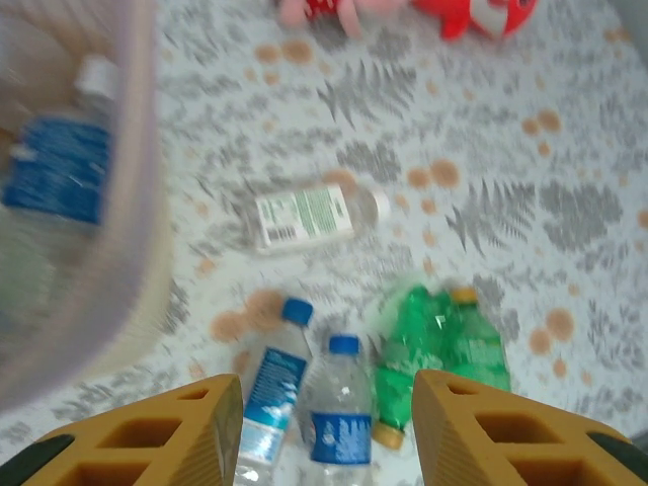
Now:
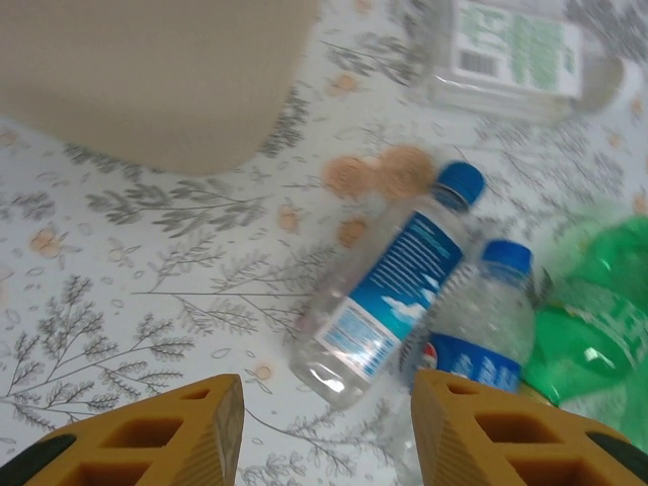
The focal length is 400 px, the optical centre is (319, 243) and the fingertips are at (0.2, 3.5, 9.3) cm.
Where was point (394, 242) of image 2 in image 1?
[260, 370]
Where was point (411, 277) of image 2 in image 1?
[276, 389]
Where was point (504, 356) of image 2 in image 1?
[351, 415]
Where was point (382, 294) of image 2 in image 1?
[261, 406]
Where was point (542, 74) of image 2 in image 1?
[324, 223]
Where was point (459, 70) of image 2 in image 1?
[269, 242]
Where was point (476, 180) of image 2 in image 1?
[305, 307]
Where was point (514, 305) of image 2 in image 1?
[349, 378]
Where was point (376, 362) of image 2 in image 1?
[271, 450]
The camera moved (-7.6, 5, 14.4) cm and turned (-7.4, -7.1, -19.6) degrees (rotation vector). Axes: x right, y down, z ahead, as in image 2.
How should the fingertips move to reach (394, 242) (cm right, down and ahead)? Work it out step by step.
Same point in image 1: (260, 370)
Lens distortion: small
Without the rotation = (260, 370) rotated by (7.4, 7.1, 19.6) degrees = (281, 297)
Shift in x = 281 - 394 = -113 px
Pixels from centre = 281 - 319 = -38 px
Depth = (focal length * move right - pixels from centre * move ahead) / shift = (400 * (-7.6) - (-38) * 14.4) / (-113) = (-3040 - (-547.2)) / (-113) = -2492.8 / (-113) = 22.1 cm
Right of the camera = (x - centre x) * depth / focal length = (394 - 319) * 22.1 / 400 = 4.1 cm
Down from the camera = (y - centre y) * depth / focal length = (242 - 243) * 22.1 / 400 = -0.1 cm
Offset = (right, down, depth) - fingertips = (4.1, -0.1, 22.1) - (0.2, 3.5, 9.3) = (3.9, -3.6, 12.8) cm
Is that point where the fingertips would close? no
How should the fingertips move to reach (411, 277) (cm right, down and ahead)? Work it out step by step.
Same point in image 1: (276, 389)
Lens distortion: small
Without the rotation = (276, 389) rotated by (7.4, 7.1, 19.6) degrees = (290, 319)
Shift in x = 290 - 411 = -121 px
Pixels from centre = 290 - 319 = -29 px
Depth = (focal length * move right - pixels from centre * move ahead) / shift = (400 * (-7.6) - (-29) * 14.4) / (-121) = (-3040 - (-417.6)) / (-121) = -2622.4 / (-121) = 21.7 cm
Right of the camera = (x - centre x) * depth / focal length = (411 - 319) * 21.7 / 400 = 5.0 cm
Down from the camera = (y - centre y) * depth / focal length = (277 - 243) * 21.7 / 400 = 1.8 cm
Offset = (right, down, depth) - fingertips = (5.0, 1.8, 21.7) - (0.2, 3.5, 9.3) = (4.8, -1.7, 12.4) cm
Is that point where the fingertips would close? no
